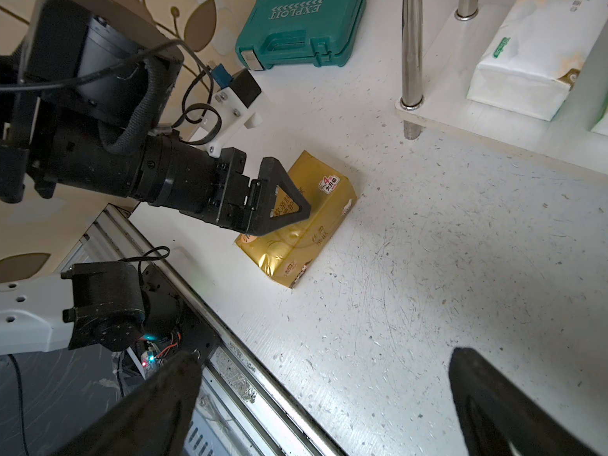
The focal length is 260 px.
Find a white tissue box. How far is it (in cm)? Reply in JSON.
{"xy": [535, 57], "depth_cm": 26.1}
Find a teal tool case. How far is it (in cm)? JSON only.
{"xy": [301, 26], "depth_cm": 49.5}
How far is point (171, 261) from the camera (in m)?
0.460
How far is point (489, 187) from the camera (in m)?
0.348
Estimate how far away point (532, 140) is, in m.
0.288
